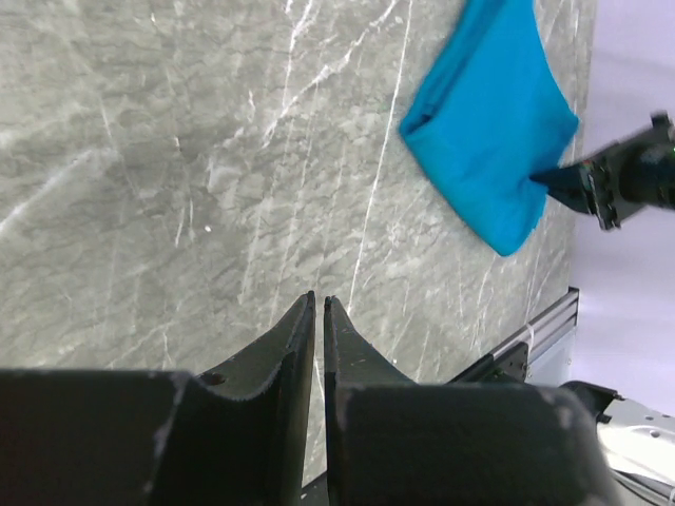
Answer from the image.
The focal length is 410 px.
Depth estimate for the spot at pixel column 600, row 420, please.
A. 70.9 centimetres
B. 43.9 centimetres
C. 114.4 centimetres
B
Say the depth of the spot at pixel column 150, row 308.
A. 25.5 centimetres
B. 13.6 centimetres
A
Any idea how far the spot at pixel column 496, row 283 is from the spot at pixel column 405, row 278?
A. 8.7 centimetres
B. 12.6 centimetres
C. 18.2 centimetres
C
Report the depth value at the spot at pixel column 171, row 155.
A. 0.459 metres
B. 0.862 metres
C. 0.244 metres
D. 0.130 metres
C
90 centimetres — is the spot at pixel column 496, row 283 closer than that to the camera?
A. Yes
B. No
A
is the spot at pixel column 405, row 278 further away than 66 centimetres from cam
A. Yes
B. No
B
